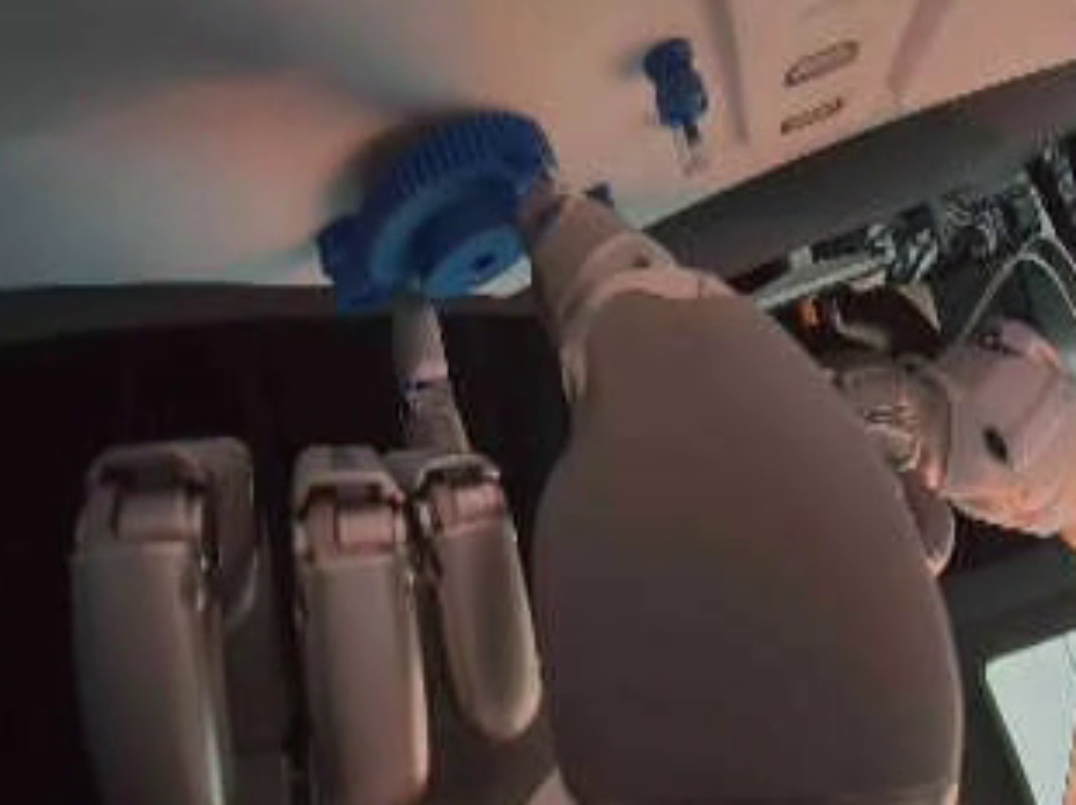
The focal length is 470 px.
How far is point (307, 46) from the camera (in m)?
0.070
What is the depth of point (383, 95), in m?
0.091
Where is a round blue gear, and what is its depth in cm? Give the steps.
Pixel: (439, 220)
Opposite edges: (342, 301), (544, 133)
Size in pixels = sqrt((544 - 342)^2 + (301 - 133)^2) = 263 px
Real size ≈ 7.1 cm
Distance = focal length * real size / size in pixels = 470 * 7.1 / 263 = 12.7 cm
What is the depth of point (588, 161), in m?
0.153
